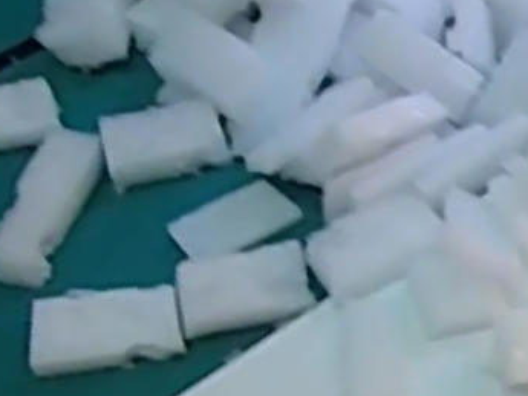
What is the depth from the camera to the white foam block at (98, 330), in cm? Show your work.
Opposite edges: (29, 340), (179, 319)
Physical size across the line of sight ≈ 5.6 cm
Size in pixels = √((179 − 29)² + (340 − 319)²) = 151 px
Focal length ≈ 1190 px
Distance = focal length × physical size / size in pixels = 1190 × 5.6 / 151 = 44.1 cm
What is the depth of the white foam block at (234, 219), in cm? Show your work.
Opposite edges: (180, 249), (286, 196)
Physical size across the line of sight ≈ 4.7 cm
Size in pixels = √((286 − 180)² + (249 − 196)²) = 119 px
Distance = focal length × physical size / size in pixels = 1190 × 4.7 / 119 = 47.0 cm
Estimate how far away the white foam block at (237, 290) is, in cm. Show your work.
Opposite edges: (178, 303), (308, 276)
Physical size across the line of sight ≈ 5.0 cm
Size in pixels = √((308 − 178)² + (303 − 276)²) = 133 px
Distance = focal length × physical size / size in pixels = 1190 × 5.0 / 133 = 44.7 cm
